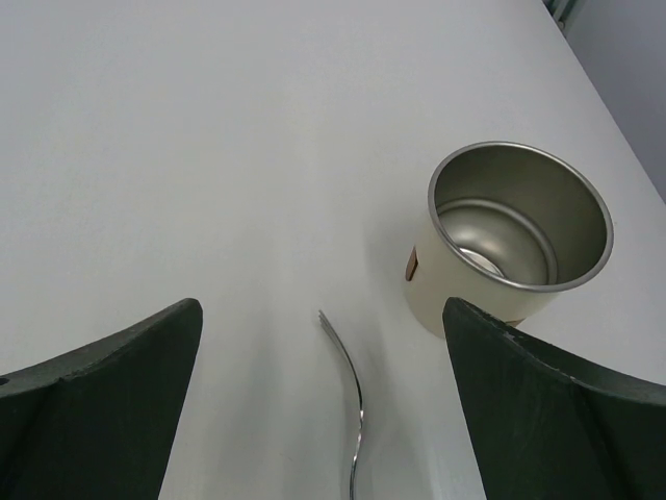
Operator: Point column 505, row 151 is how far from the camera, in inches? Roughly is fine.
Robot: I'd say 8 inches.
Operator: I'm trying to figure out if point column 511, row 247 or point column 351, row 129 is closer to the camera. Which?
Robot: The nearer one is point column 511, row 247.
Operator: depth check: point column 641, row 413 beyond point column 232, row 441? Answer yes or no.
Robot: No.
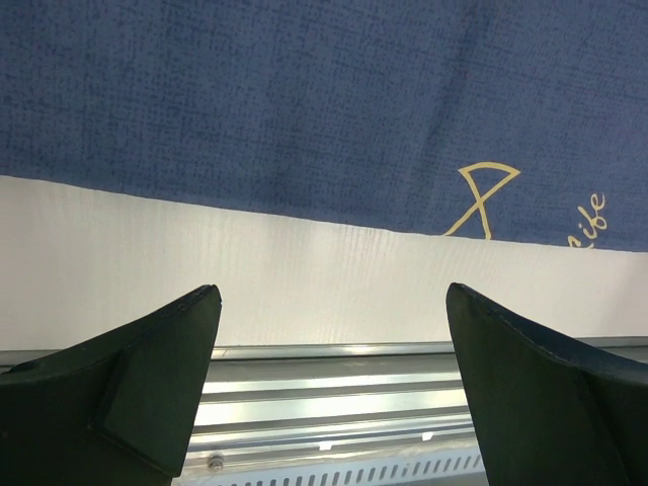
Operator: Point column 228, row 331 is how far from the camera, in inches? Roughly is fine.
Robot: I'd say 10 inches.
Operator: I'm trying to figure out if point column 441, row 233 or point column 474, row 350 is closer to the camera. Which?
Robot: The nearer one is point column 474, row 350.
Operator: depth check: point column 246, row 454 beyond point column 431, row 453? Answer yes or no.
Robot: No.
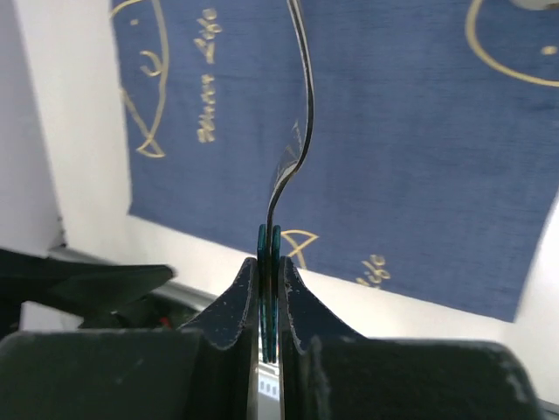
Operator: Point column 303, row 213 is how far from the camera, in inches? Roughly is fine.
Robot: I'd say 16 inches.
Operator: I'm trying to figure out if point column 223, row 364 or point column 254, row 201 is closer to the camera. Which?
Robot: The nearer one is point column 223, row 364.
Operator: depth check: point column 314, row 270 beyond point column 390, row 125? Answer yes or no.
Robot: Yes.
